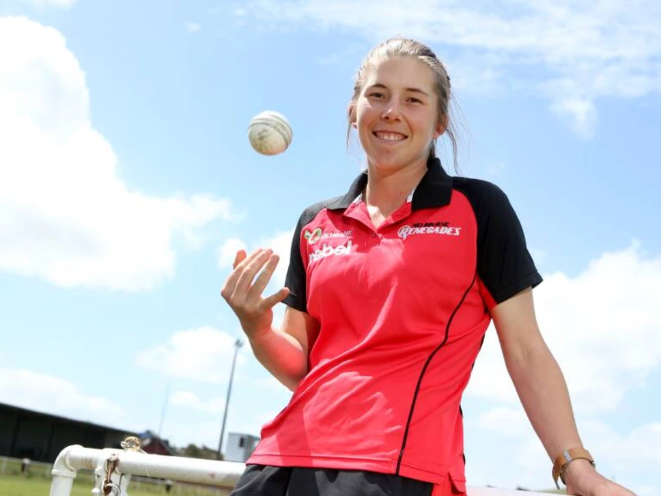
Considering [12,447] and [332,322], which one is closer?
[332,322]

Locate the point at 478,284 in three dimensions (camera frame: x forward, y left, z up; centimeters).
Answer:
(230, -42, -10)

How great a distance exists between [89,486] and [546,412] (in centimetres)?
3352

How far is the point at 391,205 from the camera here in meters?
2.55

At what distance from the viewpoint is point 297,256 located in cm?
276

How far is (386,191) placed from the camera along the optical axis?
2598mm

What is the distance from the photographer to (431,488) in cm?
205

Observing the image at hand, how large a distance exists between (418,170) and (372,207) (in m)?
0.19

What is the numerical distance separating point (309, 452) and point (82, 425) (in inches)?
2128

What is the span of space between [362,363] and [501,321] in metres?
0.44

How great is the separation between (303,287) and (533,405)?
859 millimetres

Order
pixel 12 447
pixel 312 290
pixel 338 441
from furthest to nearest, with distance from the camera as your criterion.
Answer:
pixel 12 447, pixel 312 290, pixel 338 441

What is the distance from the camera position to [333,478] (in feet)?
6.63

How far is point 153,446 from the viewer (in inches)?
2493

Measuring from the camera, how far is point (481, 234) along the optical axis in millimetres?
2308

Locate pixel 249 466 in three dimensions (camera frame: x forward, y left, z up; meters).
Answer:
(2.24, 0.22, -0.60)

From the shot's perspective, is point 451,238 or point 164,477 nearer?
point 451,238

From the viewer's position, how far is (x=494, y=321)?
2350mm

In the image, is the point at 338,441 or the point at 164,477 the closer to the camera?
the point at 338,441

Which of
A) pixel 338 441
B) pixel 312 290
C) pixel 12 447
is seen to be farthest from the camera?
pixel 12 447

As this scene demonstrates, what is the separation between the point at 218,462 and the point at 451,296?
100cm

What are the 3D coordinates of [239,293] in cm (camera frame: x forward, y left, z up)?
(236, 26, -13)

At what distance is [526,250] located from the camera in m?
2.32
